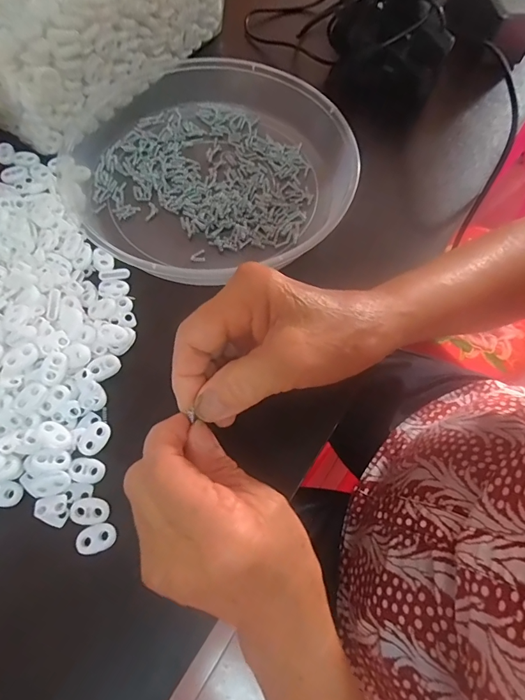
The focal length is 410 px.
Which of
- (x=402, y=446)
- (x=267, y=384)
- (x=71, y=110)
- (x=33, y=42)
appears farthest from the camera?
(x=402, y=446)

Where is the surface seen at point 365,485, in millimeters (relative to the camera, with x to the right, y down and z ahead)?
(105, 139, 421)

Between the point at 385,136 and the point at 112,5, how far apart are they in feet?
0.839

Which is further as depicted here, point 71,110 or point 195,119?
point 195,119

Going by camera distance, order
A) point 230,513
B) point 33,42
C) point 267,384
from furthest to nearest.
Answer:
1. point 33,42
2. point 267,384
3. point 230,513

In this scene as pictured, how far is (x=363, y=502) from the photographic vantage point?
1.342 feet

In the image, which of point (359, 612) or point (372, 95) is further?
point (372, 95)

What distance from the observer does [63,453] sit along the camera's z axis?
0.260m

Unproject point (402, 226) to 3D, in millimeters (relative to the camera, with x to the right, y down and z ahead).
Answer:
(122, -108, 357)

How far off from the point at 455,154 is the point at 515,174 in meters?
1.063

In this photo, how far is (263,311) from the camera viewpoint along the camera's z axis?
19.1 cm

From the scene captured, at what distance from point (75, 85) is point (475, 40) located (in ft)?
1.251

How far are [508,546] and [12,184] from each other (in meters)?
0.447

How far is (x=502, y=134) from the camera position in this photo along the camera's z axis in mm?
407

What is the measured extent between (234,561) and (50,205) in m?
0.303

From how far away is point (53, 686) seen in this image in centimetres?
27.6

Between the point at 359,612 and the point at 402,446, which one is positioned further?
the point at 402,446

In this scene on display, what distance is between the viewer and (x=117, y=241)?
1.092 ft

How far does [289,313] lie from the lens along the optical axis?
19.0cm

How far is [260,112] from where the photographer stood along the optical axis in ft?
1.307

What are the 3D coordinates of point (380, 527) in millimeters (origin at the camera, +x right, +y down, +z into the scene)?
(99, 149, 345)

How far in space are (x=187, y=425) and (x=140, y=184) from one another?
243 mm

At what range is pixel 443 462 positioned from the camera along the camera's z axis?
0.322 m
